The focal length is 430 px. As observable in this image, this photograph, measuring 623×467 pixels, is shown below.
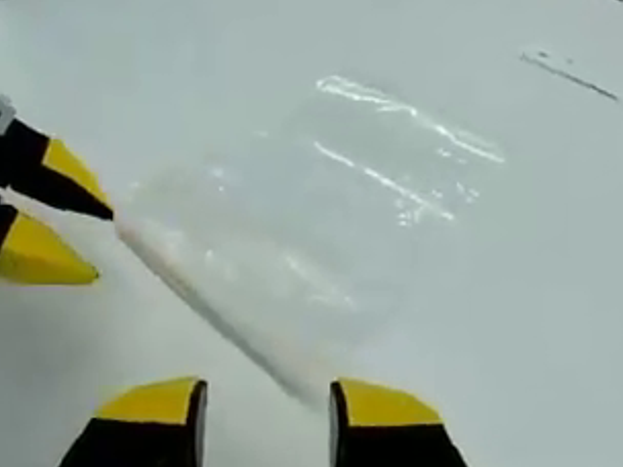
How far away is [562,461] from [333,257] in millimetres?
163

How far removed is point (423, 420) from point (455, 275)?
147mm

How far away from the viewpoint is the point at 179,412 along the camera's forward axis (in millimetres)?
90

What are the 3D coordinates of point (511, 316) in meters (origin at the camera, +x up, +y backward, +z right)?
(-0.046, -0.208, 0.105)

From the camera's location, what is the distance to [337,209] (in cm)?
25.8

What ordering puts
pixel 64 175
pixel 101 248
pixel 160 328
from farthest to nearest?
pixel 101 248 → pixel 160 328 → pixel 64 175

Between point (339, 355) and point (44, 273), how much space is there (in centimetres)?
13.6

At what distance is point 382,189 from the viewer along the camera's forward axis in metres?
0.272

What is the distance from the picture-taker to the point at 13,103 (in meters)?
0.346

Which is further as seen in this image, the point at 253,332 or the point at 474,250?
the point at 474,250

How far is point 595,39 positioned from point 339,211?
53.4cm

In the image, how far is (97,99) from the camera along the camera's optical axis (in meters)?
0.347

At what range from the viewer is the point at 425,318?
210 mm

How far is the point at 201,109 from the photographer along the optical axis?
1.089 feet

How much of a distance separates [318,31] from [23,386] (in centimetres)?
43.5

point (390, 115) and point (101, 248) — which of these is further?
point (390, 115)

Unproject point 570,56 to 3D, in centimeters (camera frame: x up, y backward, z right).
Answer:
(20.4, -43.4, 33.1)

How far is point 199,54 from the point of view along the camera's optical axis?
404 millimetres

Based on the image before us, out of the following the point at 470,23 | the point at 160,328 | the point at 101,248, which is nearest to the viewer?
the point at 160,328

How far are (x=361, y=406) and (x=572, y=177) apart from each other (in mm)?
274

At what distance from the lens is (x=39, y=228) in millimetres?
159

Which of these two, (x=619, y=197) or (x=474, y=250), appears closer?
(x=474, y=250)

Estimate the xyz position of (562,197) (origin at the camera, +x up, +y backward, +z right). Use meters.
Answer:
(0.019, -0.267, 0.178)
